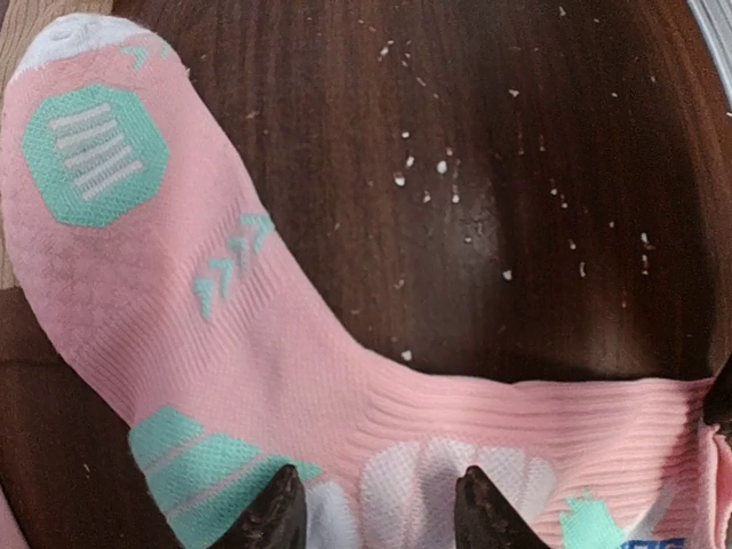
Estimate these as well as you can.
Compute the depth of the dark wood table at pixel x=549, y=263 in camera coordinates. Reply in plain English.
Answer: Around 0.122 metres.
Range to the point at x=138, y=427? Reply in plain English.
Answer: Close to 0.096 metres.
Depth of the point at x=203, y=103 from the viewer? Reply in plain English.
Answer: Looks like 0.114 metres.
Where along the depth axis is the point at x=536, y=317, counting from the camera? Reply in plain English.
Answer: The camera is 0.120 metres from the point at x=536, y=317.
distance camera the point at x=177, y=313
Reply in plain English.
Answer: I'd say 0.102 metres.
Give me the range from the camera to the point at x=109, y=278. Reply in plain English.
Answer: Around 0.100 metres.
